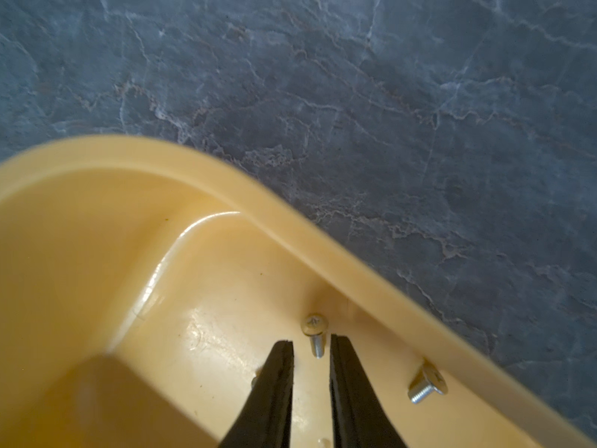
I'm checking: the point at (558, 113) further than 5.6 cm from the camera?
yes

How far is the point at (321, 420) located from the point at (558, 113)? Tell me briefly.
16.0 cm or so.

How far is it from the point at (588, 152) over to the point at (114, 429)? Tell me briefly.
Somewhere around 24.0 cm.

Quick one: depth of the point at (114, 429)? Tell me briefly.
Estimated at 12.7 cm.

